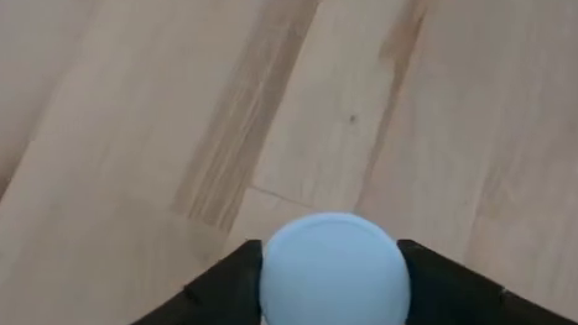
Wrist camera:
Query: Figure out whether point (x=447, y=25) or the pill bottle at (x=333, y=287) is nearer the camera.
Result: The pill bottle at (x=333, y=287) is nearer.
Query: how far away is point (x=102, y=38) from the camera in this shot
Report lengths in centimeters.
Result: Roughly 18.4 centimeters.
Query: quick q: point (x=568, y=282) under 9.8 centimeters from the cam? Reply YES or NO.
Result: NO
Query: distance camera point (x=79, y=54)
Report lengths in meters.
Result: Depth: 0.182 meters.
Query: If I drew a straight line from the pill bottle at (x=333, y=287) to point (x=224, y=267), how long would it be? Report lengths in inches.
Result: Somewhere around 1.0 inches.
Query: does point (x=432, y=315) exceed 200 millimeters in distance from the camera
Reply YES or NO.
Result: NO
